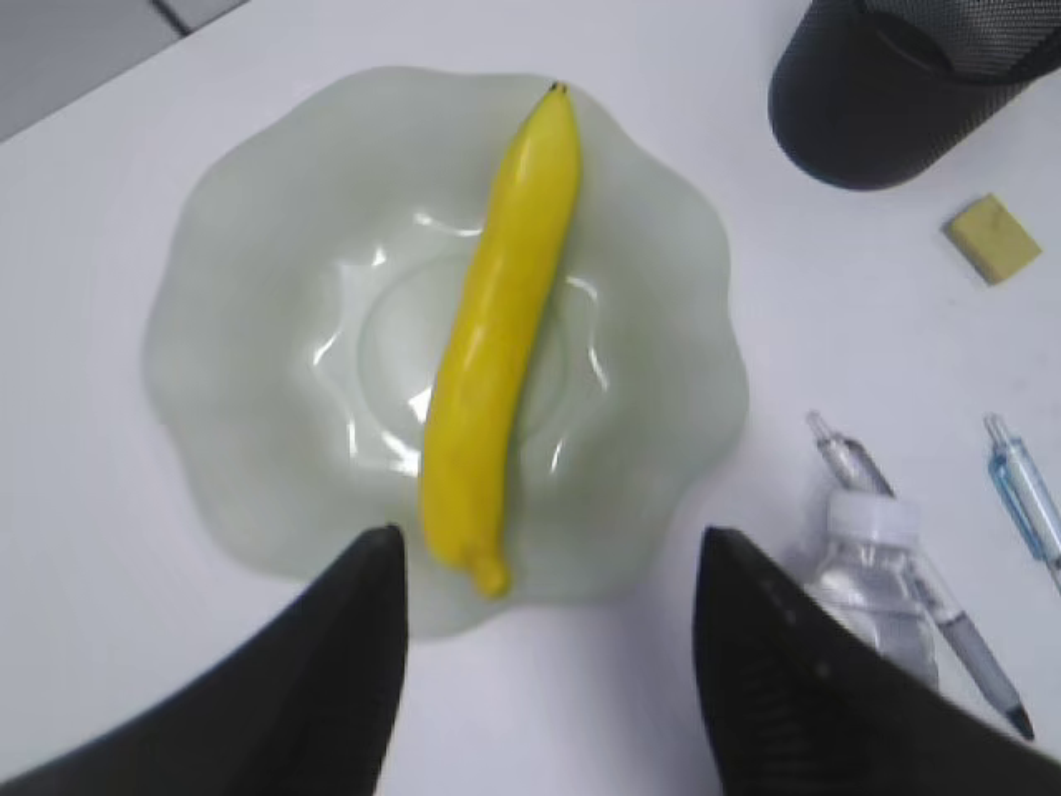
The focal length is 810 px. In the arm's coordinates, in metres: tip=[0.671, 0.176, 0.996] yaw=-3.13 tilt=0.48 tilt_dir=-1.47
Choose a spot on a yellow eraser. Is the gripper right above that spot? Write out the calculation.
Yellow eraser: at (988, 236)
Where the gripper would land: (563, 503)
Offset right in the image ~ 0.175 m
Offset up in the image ~ 0.111 m
Image right, in the arm's axes = (cos(yaw), sin(yaw)) = (cos(-3.13), sin(-3.13)) = (-1.000, -0.012)
Image up, in the arm's axes = (-sin(yaw), cos(yaw)) = (0.012, -1.000)
Move = offset right * image right + offset up * image up = 0.175 * (-1.000, -0.012) + 0.111 * (0.012, -1.000) = (-0.174, -0.113) m
Target = tip + move = (0.671, 0.176) + (-0.174, -0.113) = (0.497, 0.063) m
Length of the move = sqrt((-0.174)**2 + (-0.113)**2) = 0.207 m
Lined up (within 0.02 m)? 0.207 >= 0.02, so no
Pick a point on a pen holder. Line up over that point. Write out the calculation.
Pen holder: at (882, 83)
Where the gripper would land: (563, 503)
Offset right in the image ~ 0.109 m
Offset up in the image ~ 0.146 m
Image right, in the arm's axes = (cos(yaw), sin(yaw)) = (cos(-3.13), sin(-3.13)) = (-1.000, -0.012)
Image up, in the arm's axes = (-sin(yaw), cos(yaw)) = (0.012, -1.000)
Move = offset right * image right + offset up * image up = 0.109 * (-1.000, -0.012) + 0.146 * (0.012, -1.000) = (-0.107, -0.147) m
Target = tip + move = (0.671, 0.176) + (-0.107, -0.147) = (0.564, 0.029) m
Length of the move = sqrt((-0.107)**2 + (-0.147)**2) = 0.182 m
Already lined up (within 0.02 m)? 0.182 >= 0.02, so no
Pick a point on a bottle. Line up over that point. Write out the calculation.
Bottle: at (864, 584)
Where the gripper would land: (563, 503)
Offset right in the image ~ 0.111 m
Offset up in the image ~ -0.026 m
Image right, in the arm's axes = (cos(yaw), sin(yaw)) = (cos(-3.13), sin(-3.13)) = (-1.000, -0.012)
Image up, in the arm's axes = (-sin(yaw), cos(yaw)) = (0.012, -1.000)
Move = offset right * image right + offset up * image up = 0.111 * (-1.000, -0.012) + (-0.026) * (0.012, -1.000) = (-0.111, 0.025) m
Target = tip + move = (0.671, 0.176) + (-0.111, 0.025) = (0.560, 0.201) m
Length of the move = sqrt((-0.111)**2 + 0.025**2) = 0.114 m
Already lined up (within 0.02 m)? 0.114 >= 0.02, so no
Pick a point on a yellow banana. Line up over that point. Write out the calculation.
Yellow banana: at (536, 183)
Where the gripper would land: (563, 503)
Offset right in the image ~ -0.010 m
Offset up in the image ~ 0.121 m
Image right, in the arm's axes = (cos(yaw), sin(yaw)) = (cos(-3.13), sin(-3.13)) = (-1.000, -0.012)
Image up, in the arm's axes = (-sin(yaw), cos(yaw)) = (0.012, -1.000)
Move = offset right * image right + offset up * image up = -0.010 * (-1.000, -0.012) + 0.121 * (0.012, -1.000) = (0.011, -0.121) m
Target = tip + move = (0.671, 0.176) + (0.011, -0.121) = (0.682, 0.055) m
Length of the move = sqrt(0.011**2 + (-0.121)**2) = 0.121 m
Already lined up (within 0.02 m)? 0.121 >= 0.02, so no
